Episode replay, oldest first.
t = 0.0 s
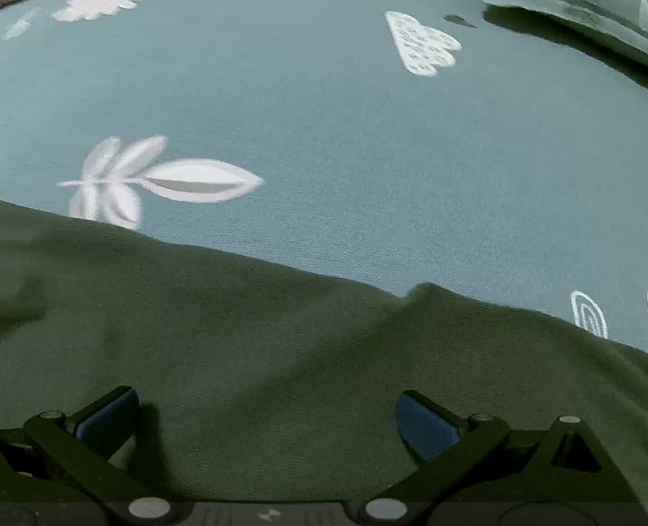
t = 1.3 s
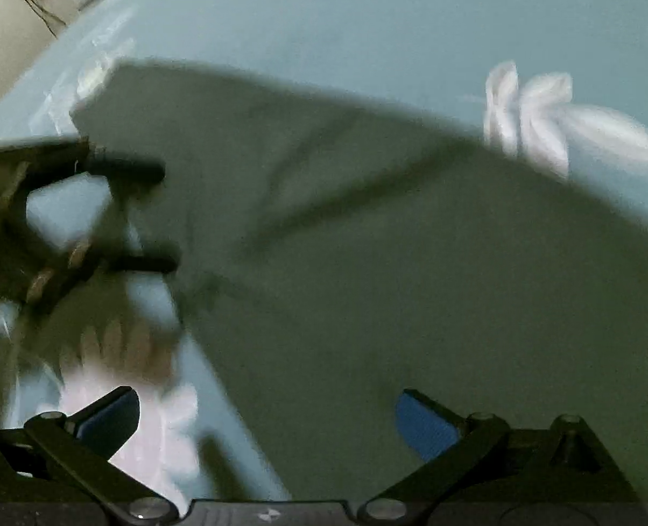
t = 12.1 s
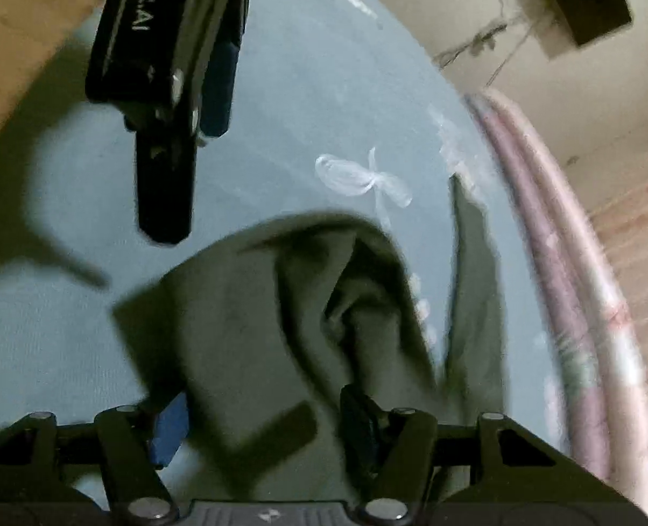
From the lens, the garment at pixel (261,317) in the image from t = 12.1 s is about 0.156 m away.
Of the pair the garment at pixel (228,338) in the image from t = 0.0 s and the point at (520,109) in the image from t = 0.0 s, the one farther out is the point at (520,109) in the image from t = 0.0 s.
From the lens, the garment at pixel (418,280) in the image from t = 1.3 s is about 0.170 m away.
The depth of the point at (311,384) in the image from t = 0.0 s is 0.152 m.
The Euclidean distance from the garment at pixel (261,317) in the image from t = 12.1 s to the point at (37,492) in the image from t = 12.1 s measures 0.114 m.
